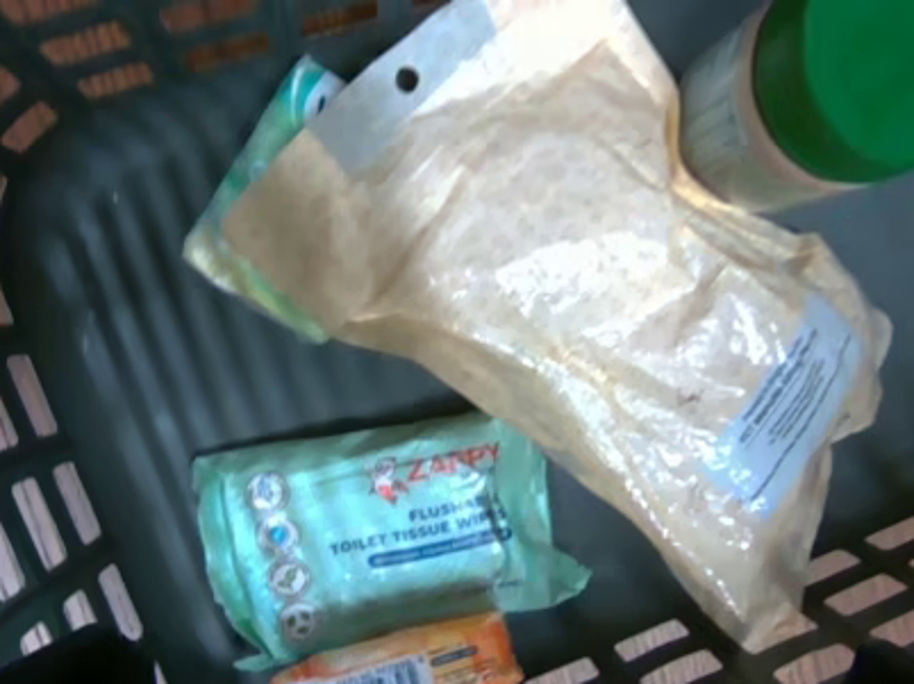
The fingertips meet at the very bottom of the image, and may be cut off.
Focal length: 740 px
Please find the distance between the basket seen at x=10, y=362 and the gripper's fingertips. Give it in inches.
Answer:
Roughly 7.6 inches.
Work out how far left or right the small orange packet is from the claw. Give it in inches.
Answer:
My estimate is 1.1 inches left.
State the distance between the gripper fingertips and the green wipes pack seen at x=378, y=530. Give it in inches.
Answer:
About 6.3 inches straight-line.
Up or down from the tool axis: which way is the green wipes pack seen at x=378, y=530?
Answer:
Move the gripper down.
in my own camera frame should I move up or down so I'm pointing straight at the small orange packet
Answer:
Move down in the image.
